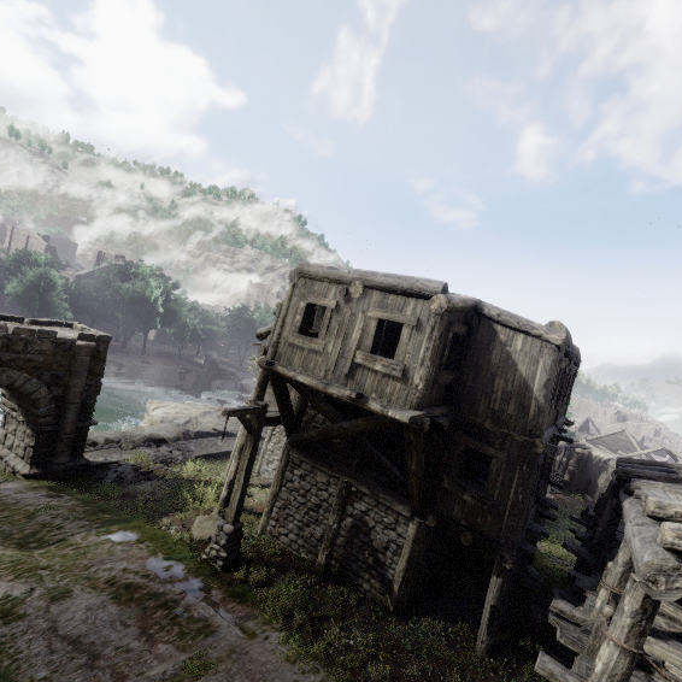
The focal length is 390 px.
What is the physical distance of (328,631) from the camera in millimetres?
9042

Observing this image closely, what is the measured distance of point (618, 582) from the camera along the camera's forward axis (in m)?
7.47

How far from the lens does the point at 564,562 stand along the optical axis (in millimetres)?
21041

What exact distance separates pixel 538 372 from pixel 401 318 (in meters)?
3.72

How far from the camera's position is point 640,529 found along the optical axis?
6.57 m

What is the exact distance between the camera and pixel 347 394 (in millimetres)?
9106

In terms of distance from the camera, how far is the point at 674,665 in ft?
21.9

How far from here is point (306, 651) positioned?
8.08 metres

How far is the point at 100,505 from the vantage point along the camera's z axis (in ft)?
42.9

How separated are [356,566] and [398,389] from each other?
19.5 ft

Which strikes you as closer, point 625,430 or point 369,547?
point 369,547

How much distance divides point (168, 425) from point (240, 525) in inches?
741

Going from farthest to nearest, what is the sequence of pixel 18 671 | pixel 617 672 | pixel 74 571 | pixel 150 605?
pixel 74 571 → pixel 150 605 → pixel 18 671 → pixel 617 672

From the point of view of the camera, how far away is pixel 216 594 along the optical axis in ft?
31.0

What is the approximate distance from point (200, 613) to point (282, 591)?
2318 millimetres

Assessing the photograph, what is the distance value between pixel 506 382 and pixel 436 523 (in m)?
4.73

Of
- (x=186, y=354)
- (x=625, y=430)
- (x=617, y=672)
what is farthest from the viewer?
(x=186, y=354)

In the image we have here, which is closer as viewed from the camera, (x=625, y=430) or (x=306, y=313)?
(x=306, y=313)

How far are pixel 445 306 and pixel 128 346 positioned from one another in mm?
61187

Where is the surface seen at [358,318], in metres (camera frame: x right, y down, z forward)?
(0.46, -0.55, 9.81)

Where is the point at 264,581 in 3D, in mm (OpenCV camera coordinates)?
(-2098, 6651, 10585)

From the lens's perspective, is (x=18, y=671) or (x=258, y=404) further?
(x=258, y=404)

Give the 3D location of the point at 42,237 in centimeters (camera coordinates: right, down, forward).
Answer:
(-5413, -1861, 7132)
